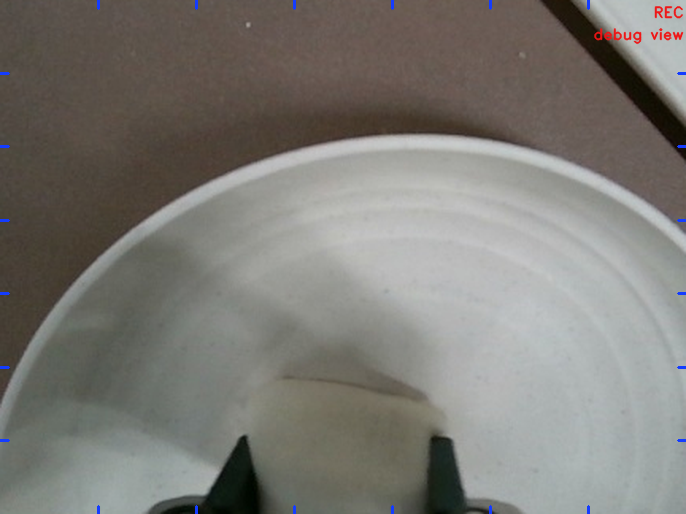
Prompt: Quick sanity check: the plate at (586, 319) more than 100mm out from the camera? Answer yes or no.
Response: yes

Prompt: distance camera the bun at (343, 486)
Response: 132mm

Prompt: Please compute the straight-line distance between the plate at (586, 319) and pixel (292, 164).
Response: 85mm

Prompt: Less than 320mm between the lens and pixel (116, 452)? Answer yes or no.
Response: yes

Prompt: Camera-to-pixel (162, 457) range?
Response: 165mm

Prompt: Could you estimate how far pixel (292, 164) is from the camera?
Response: 126mm

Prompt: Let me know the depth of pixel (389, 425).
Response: 143mm

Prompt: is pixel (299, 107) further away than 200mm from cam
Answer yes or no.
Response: no

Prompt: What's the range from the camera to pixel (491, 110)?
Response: 149mm

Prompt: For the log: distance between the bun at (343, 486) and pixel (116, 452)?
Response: 65mm

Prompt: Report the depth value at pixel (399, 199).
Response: 145mm

